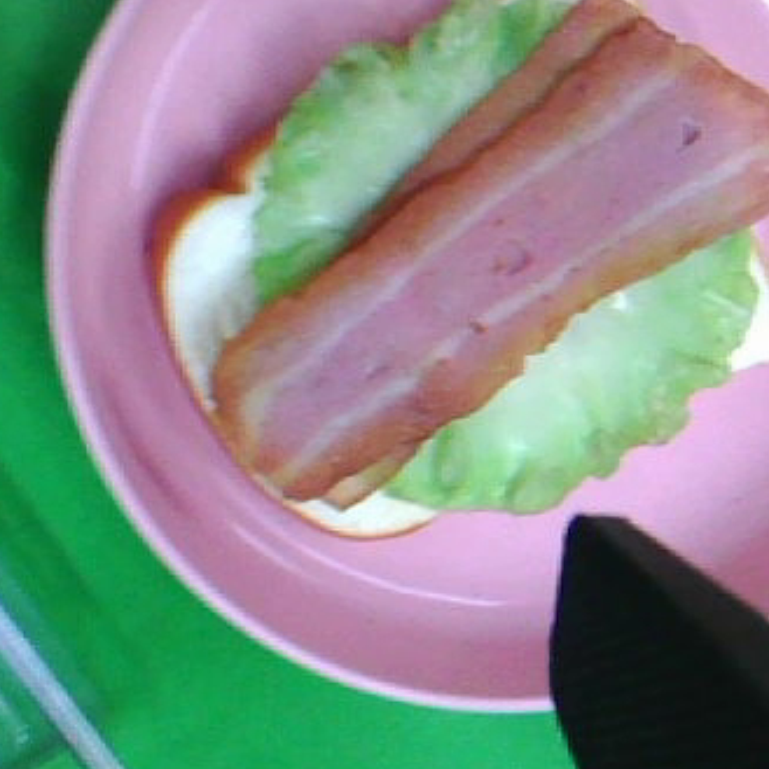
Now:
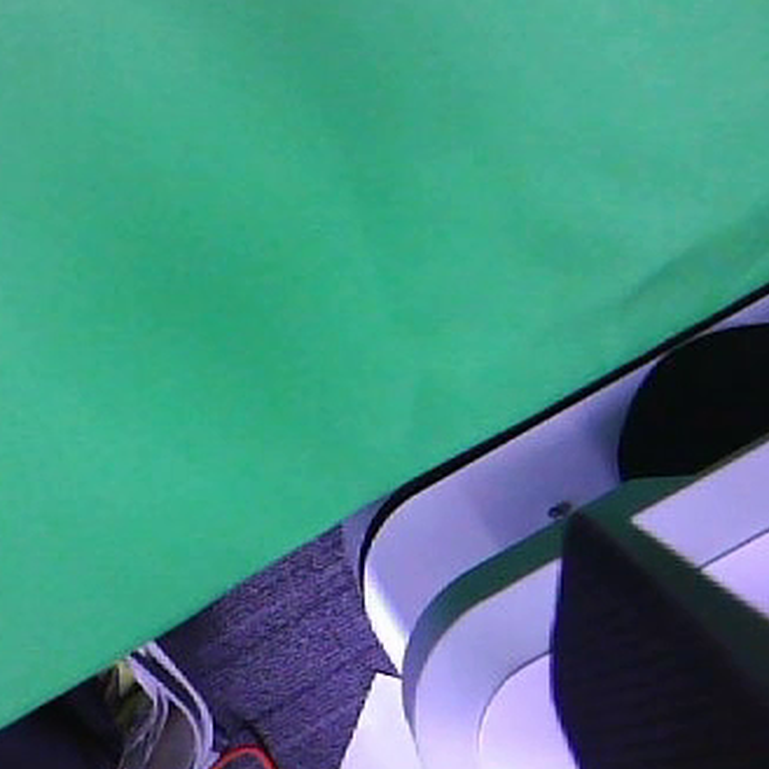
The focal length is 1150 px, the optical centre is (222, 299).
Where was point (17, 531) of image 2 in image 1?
out of view
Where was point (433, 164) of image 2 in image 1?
out of view
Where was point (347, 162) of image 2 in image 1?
out of view
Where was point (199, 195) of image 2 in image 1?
out of view
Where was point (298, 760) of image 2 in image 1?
out of view
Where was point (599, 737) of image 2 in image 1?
on the gripper
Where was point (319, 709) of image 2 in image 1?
out of view
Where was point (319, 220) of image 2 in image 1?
out of view
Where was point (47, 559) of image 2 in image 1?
out of view
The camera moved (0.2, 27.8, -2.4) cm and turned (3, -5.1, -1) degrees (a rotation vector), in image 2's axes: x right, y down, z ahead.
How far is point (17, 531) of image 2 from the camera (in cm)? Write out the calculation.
Match in image 1: out of view, so can't triangulate
Depth by eye: about 33.4 cm
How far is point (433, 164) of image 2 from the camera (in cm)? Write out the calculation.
Match in image 1: out of view, so can't triangulate
Depth by eye: about 32.5 cm
